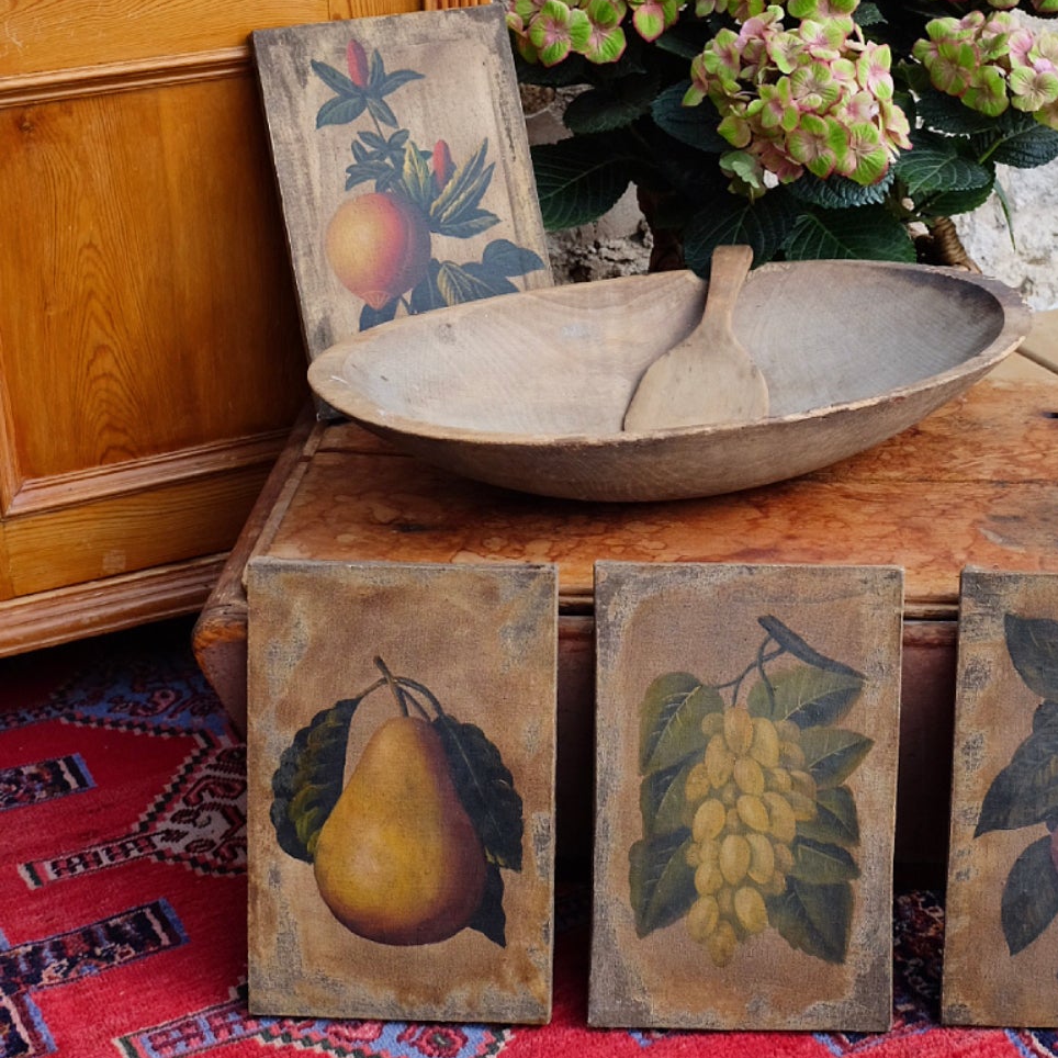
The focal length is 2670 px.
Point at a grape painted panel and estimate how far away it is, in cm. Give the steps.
Location: (745, 796)
Opposite edges: (739, 1027), (752, 567)
Size in pixels = √((752 − 739)² + (1027 − 567)²) = 460 px
Actual size ≈ 28.4 cm
Distance = focal length × actual size / size in pixels = 2670 × 28.4 / 460 = 164.8 cm
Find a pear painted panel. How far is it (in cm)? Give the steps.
Location: (403, 790)
Opposite edges: (400, 565), (406, 1019)
Size in pixels = √((406 − 400)² + (1019 − 565)²) = 454 px
Actual size ≈ 28.0 cm
Distance = focal length × actual size / size in pixels = 2670 × 28.0 / 454 = 164.7 cm
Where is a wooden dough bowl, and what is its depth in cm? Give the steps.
Location: (615, 329)
Opposite edges: (330, 404), (1021, 340)
Size in pixels = √((1021 − 330)² + (404 − 340)²) = 694 px
Actual size ≈ 48.1 cm
Distance = focal length × actual size / size in pixels = 2670 × 48.1 / 694 = 185.1 cm
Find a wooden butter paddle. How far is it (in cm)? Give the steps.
Location: (705, 364)
Opposite edges: (676, 426), (751, 247)
Size in pixels = √((751 − 676)² + (426 − 247)²) = 194 px
Actual size ≈ 13.6 cm
Distance = focal length × actual size / size in pixels = 2670 × 13.6 / 194 = 187.2 cm
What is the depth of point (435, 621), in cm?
165.2
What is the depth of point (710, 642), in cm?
164.8
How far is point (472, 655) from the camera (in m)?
1.65
